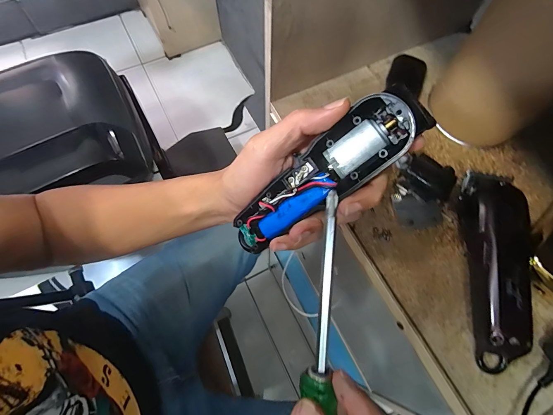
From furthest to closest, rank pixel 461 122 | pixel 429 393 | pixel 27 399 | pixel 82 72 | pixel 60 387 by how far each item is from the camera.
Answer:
pixel 82 72 → pixel 461 122 → pixel 429 393 → pixel 60 387 → pixel 27 399

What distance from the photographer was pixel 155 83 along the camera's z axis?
4.904 ft

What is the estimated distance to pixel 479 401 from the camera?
256 mm

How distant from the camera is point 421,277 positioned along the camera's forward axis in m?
0.30

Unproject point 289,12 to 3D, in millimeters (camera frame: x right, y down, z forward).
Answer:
(11, -171, 275)

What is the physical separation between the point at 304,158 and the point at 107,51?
1898 millimetres

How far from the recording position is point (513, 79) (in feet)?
0.89

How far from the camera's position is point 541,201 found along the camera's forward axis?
1.065 ft

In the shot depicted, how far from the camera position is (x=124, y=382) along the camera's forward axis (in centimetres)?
38.8

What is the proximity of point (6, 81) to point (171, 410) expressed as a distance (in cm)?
81.7

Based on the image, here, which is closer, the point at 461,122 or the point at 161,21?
the point at 461,122

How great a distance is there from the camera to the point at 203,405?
0.54 metres

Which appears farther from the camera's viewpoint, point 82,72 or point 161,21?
point 161,21

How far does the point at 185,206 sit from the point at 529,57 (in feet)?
1.03

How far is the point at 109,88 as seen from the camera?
2.769 feet

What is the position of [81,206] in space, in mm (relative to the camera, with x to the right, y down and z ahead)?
(-205, -2, 330)

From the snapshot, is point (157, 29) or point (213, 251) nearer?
point (213, 251)

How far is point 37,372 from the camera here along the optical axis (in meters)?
0.25

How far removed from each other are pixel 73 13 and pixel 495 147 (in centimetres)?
195.6

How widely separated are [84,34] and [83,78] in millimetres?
1129

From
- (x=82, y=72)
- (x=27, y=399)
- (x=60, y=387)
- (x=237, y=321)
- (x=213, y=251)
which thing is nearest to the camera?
(x=27, y=399)

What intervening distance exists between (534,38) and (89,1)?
192.8 centimetres

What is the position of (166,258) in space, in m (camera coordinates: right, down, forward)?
(-0.210, 0.098, 0.600)
